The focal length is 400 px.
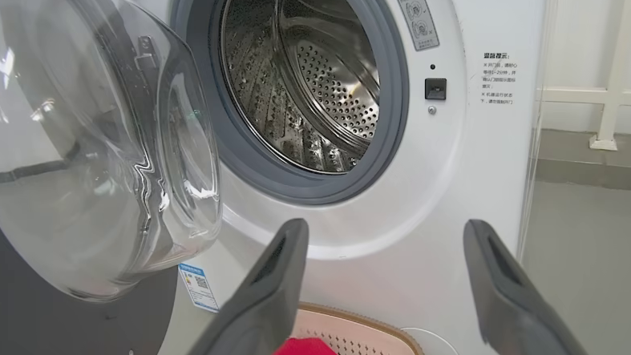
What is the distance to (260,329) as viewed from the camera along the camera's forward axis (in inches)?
3.22

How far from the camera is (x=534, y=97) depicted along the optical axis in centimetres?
34.3

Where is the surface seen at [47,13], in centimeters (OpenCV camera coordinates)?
(-17.6, -10.8, 28.7)

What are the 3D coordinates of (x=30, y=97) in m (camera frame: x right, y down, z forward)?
(-0.178, -0.050, 0.272)

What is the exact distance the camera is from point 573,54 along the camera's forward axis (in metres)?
1.143

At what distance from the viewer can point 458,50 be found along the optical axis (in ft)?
1.230

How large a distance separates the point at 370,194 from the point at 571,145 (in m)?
0.994

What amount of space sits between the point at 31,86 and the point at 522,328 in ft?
1.023

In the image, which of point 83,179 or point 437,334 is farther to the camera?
point 437,334

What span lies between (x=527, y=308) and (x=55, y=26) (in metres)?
0.334

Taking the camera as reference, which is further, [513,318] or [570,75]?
[570,75]

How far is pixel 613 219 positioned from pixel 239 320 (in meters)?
1.151

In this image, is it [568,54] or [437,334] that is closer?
[437,334]

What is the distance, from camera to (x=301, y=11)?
862 mm

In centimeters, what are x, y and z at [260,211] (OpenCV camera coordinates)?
(-8.6, 5.5, 63.3)

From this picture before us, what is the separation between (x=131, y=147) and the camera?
0.338 meters

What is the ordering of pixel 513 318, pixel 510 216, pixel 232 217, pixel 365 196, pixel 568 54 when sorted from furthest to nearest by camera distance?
pixel 568 54 > pixel 232 217 > pixel 365 196 > pixel 510 216 > pixel 513 318

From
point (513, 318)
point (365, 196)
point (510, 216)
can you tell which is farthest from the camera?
point (365, 196)

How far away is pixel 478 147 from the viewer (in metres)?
0.387

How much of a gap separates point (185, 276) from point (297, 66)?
0.512 m

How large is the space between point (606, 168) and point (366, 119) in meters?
0.751

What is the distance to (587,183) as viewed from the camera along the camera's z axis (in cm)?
107.3

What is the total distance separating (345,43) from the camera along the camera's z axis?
0.827 m
